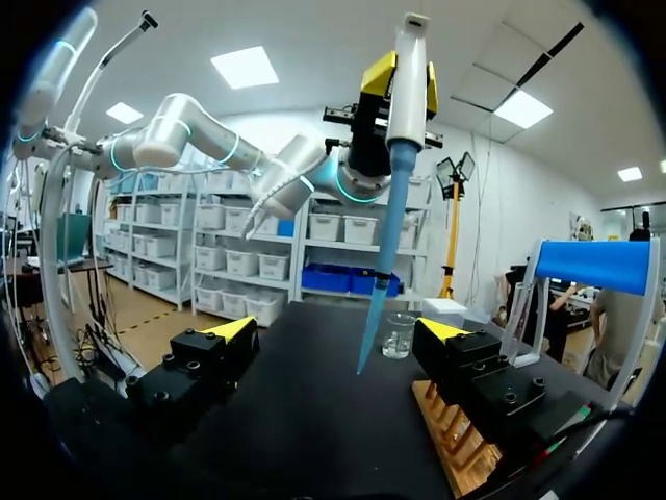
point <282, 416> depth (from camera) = 0.21 m
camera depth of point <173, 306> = 2.00 m
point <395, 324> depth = 0.39 m
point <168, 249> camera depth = 2.23 m
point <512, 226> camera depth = 2.30 m
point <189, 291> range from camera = 2.18 m
